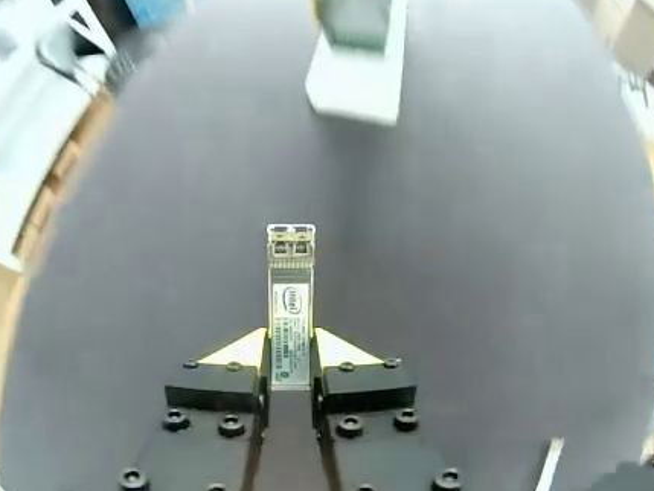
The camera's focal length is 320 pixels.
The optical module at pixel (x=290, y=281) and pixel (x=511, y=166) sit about 247mm from each other.
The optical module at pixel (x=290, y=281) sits 103mm from the camera.
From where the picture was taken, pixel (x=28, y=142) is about 969mm away.
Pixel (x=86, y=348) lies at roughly 200mm from the camera.
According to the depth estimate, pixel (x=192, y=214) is 239mm from the camera.
